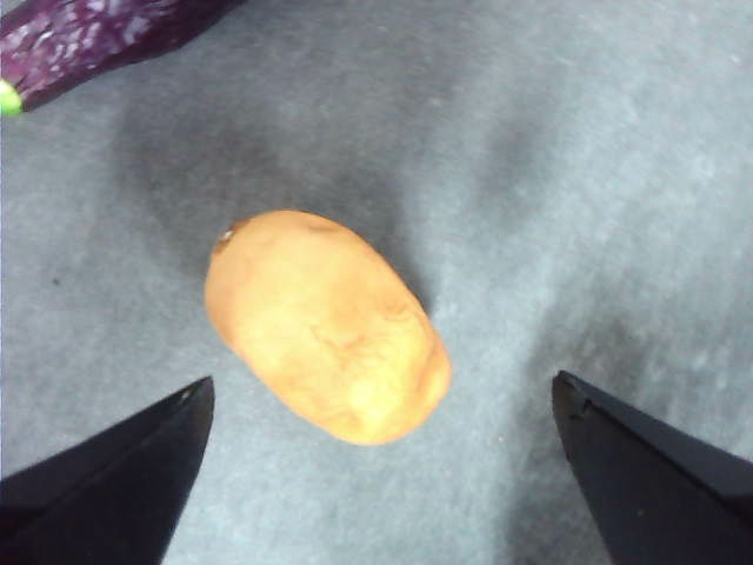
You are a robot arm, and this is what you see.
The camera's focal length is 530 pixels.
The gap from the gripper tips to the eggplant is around 128 millimeters.
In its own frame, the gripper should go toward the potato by 18 millimeters left and 4 millimeters up.
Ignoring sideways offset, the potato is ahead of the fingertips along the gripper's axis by 28 millimeters.
